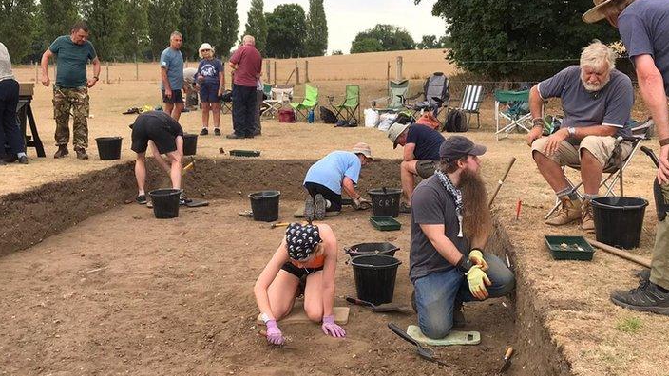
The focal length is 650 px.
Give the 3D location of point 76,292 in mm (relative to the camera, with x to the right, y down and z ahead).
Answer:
(-2064, 841, 5277)

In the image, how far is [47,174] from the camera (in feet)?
25.0

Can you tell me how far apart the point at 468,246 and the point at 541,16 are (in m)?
14.8

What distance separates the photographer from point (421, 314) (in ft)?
14.2

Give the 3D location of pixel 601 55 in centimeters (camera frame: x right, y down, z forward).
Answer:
(212, -106, 515)

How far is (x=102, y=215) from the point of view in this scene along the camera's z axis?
25.8 ft

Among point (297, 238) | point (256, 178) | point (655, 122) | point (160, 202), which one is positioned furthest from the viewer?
point (256, 178)

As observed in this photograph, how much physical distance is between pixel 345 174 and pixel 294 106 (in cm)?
964

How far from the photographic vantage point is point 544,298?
12.1 feet

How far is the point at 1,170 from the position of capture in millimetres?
7868

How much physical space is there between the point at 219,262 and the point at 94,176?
8.76 ft

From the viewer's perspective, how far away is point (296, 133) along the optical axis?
13.4 metres

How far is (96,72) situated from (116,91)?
720 inches

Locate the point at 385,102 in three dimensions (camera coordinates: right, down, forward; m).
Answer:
(1.39, -2.35, 17.82)

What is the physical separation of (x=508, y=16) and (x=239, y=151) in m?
11.6

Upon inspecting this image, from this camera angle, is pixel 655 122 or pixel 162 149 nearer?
pixel 655 122

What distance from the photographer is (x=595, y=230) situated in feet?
16.5

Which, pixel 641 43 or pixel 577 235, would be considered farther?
pixel 577 235

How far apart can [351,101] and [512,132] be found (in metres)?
4.22

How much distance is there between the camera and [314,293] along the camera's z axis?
4.56 m

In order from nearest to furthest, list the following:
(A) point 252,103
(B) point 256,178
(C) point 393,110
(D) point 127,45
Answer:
(B) point 256,178, (A) point 252,103, (C) point 393,110, (D) point 127,45

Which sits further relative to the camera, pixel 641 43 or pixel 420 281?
pixel 420 281

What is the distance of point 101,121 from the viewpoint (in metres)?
15.4
